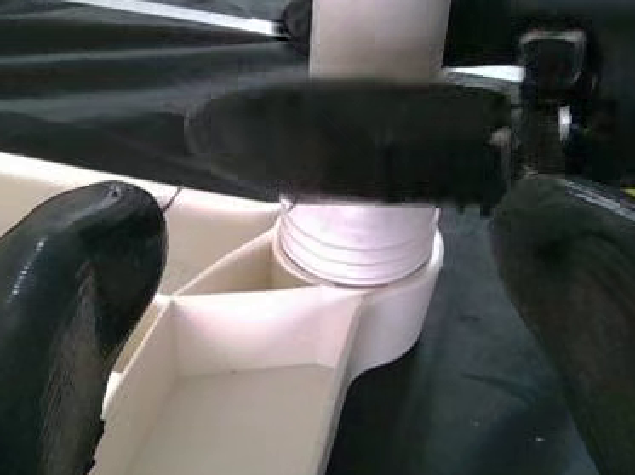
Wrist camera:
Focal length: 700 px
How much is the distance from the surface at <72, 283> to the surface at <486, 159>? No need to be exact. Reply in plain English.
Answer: Best guess: 9 cm.
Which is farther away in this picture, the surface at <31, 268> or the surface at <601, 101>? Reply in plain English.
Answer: The farther one is the surface at <601, 101>.
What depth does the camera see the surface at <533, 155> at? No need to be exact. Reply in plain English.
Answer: Somewhere near 14 cm.
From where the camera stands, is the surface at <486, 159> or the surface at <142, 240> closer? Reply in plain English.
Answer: The surface at <142, 240>, by the look of it.
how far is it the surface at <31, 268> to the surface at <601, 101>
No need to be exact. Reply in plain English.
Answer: Around 11 cm, point to point.
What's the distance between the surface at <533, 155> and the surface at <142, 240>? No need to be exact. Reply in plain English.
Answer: That's roughly 8 cm.
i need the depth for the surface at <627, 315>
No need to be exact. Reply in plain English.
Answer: The camera is 7 cm from the surface at <627, 315>.
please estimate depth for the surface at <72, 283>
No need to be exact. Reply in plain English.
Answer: The camera is 7 cm from the surface at <72, 283>.
